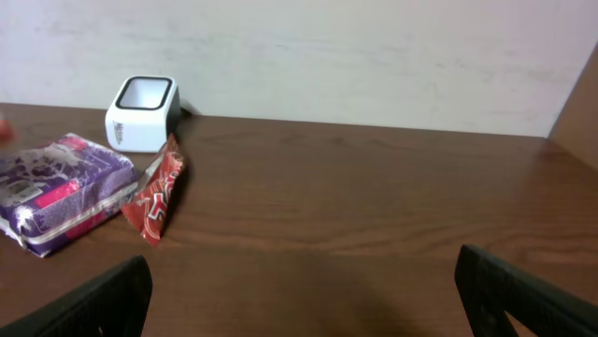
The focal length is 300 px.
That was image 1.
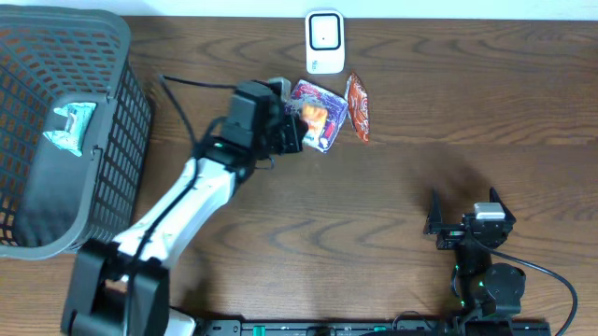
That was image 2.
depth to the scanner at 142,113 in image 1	447 millimeters
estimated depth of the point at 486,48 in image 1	550 millimeters
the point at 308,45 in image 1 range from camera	544 millimeters
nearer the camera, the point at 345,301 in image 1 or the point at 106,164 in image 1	the point at 345,301 in image 1
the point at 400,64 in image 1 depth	563 millimeters
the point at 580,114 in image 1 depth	574 millimeters
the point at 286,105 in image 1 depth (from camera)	602 millimeters
